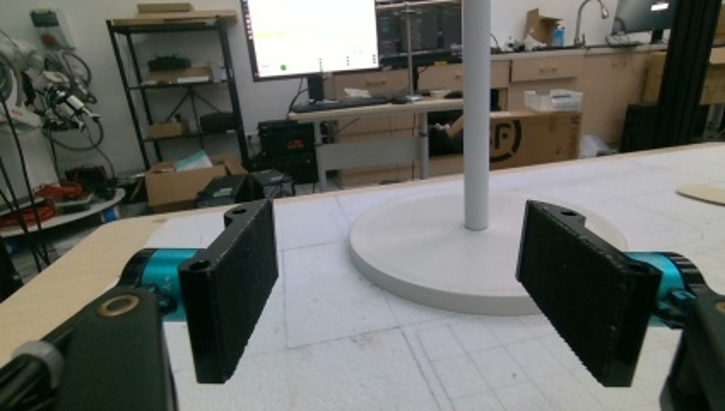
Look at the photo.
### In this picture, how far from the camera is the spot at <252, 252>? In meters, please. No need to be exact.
0.1

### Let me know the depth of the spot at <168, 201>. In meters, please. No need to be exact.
2.3

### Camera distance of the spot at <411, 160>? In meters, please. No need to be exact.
2.1

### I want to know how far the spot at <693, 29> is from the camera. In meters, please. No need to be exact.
1.1

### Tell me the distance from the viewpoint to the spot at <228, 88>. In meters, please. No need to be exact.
2.9

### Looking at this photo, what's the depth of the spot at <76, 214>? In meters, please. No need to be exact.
2.1

